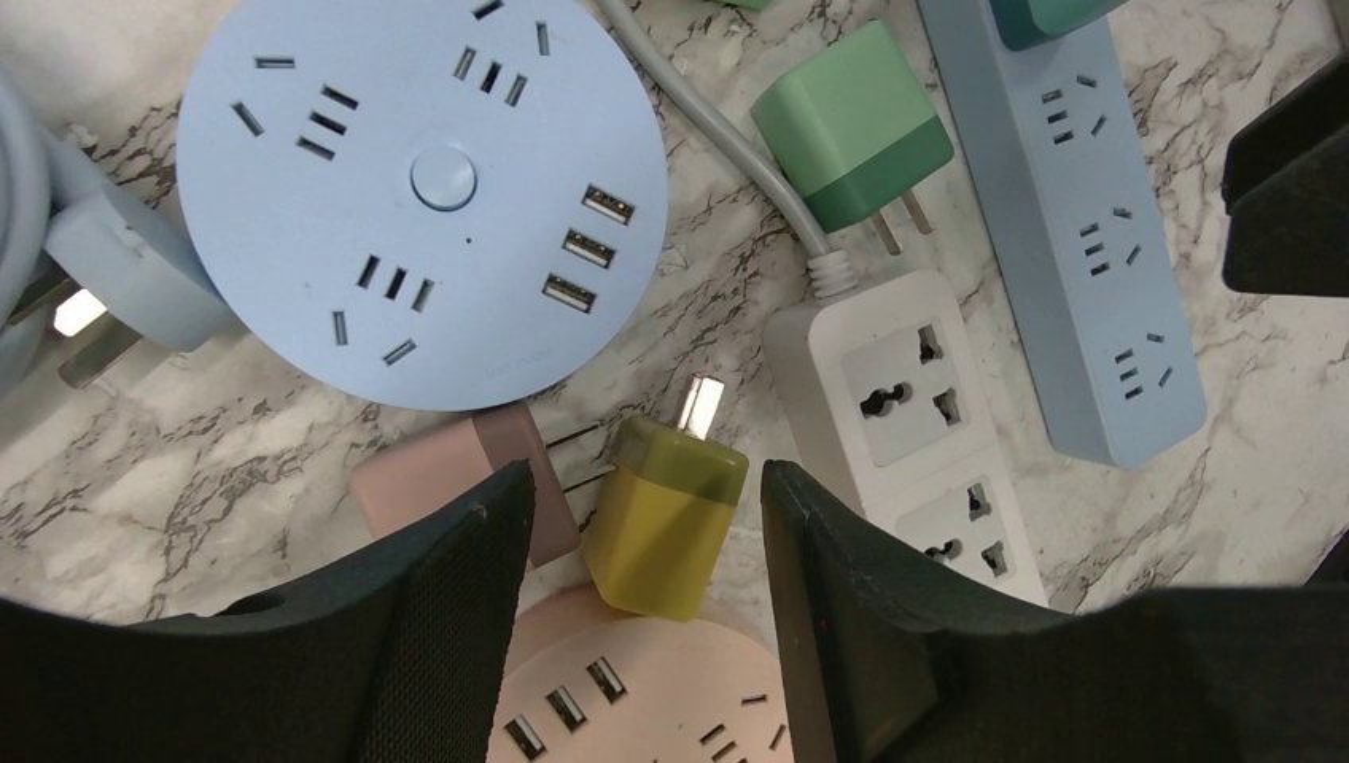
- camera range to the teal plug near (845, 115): 18.8 cm
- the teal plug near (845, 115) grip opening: 4.4 cm
